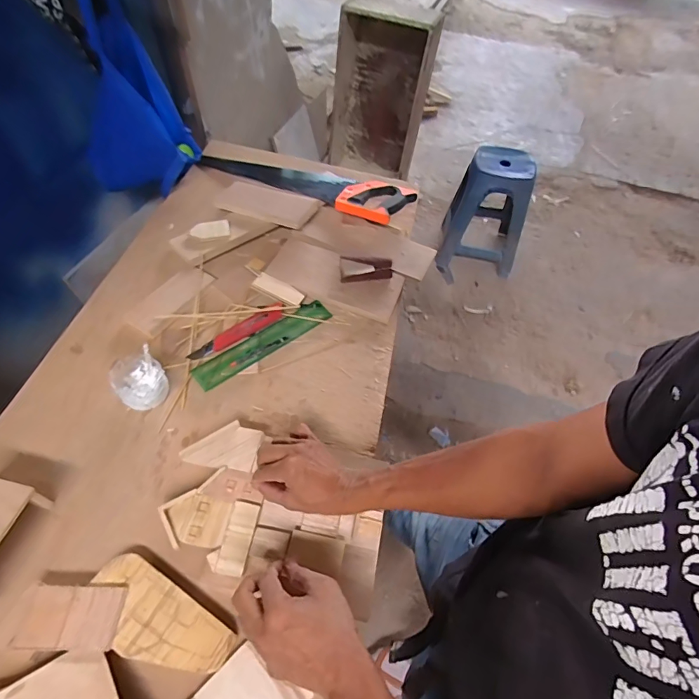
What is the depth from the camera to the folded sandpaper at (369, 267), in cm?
80.0
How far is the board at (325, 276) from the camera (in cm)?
80.5
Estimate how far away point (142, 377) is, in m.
0.581
